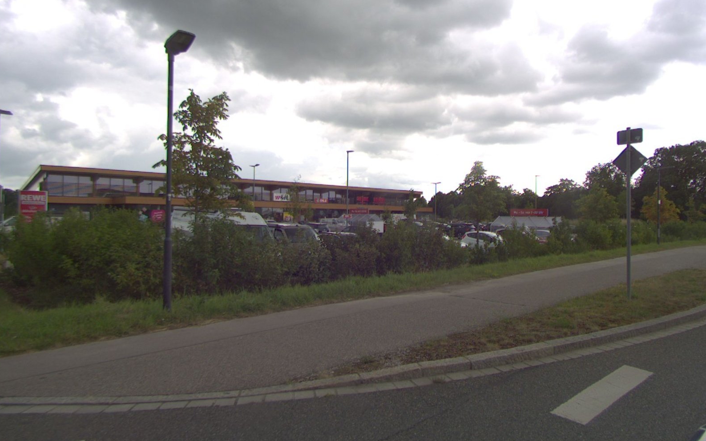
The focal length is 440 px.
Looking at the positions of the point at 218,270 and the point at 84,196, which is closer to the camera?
the point at 218,270

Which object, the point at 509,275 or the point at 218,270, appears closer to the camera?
the point at 218,270

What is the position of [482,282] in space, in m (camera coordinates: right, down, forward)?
(3.03, 1.41, 10.33)

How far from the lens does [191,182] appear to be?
11.6 metres

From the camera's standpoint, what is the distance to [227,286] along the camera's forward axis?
428 inches

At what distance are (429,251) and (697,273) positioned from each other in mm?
7631

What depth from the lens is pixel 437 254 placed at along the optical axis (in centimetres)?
1539

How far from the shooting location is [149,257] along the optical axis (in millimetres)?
10544

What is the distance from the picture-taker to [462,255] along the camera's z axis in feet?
55.8

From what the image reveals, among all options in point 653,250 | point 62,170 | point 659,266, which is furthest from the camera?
point 62,170

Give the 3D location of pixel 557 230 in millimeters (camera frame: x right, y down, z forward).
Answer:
(11942, 523, 25636)

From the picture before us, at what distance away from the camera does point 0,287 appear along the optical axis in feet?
37.8

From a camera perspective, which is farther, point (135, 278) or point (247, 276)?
point (247, 276)

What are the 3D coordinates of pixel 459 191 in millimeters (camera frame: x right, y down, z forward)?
(5057, -1309, 20751)

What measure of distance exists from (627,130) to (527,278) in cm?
451

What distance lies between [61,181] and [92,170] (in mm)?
4414

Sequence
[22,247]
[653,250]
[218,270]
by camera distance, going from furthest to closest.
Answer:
[653,250]
[22,247]
[218,270]

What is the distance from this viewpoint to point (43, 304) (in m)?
9.55

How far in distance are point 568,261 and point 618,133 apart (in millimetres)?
7754

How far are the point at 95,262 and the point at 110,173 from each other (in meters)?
62.0

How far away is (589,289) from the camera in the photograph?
9248 mm

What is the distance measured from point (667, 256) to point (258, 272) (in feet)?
50.3

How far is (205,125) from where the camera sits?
1150cm
